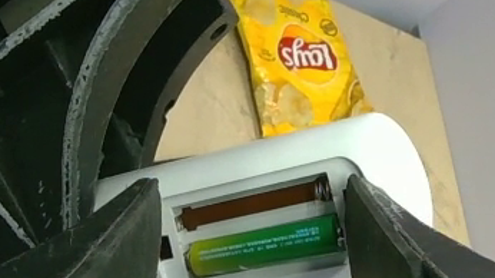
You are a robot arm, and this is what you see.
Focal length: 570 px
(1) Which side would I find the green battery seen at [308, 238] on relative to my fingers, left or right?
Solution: Going by the photo, right.
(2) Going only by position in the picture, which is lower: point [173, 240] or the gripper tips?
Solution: In the picture, point [173, 240] appears lower than the gripper tips.
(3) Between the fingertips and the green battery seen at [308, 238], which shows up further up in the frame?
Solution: The fingertips are further up in the frame.
